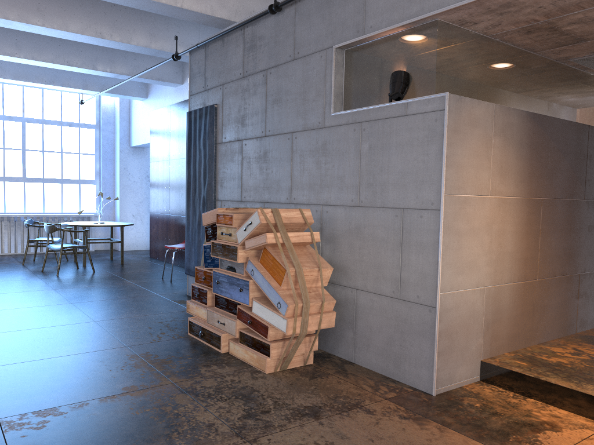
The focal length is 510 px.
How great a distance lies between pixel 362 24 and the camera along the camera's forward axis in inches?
165

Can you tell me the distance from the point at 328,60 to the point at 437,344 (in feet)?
8.56

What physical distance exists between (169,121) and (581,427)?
9060 mm

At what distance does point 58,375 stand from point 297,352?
71.7 inches

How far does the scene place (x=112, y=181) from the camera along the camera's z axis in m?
12.5

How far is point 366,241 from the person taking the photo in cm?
422

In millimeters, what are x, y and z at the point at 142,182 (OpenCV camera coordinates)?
(-4305, -1257, 12527)

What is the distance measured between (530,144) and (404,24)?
1.43m

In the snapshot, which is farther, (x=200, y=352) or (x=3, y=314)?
(x=3, y=314)

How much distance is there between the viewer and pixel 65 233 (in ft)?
38.5

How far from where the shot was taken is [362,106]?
4.38 metres

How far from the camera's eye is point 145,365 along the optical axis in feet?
13.6

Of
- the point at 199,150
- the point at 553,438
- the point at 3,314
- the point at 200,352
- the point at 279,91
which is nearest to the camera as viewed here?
the point at 553,438

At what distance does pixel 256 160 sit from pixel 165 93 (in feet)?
19.0

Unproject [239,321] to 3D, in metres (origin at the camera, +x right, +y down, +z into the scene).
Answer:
(-0.68, 0.76, 4.44)

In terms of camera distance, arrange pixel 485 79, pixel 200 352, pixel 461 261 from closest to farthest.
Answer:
pixel 461 261
pixel 485 79
pixel 200 352

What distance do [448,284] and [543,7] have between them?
1.99 m

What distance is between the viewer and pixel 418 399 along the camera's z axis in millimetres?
3606

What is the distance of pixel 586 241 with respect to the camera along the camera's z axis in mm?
4929

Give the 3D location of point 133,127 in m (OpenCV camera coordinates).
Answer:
(-4.34, -2.48, 12.03)

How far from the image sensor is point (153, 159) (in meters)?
11.0

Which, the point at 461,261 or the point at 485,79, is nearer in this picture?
the point at 461,261

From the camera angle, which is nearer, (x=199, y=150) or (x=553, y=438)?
(x=553, y=438)
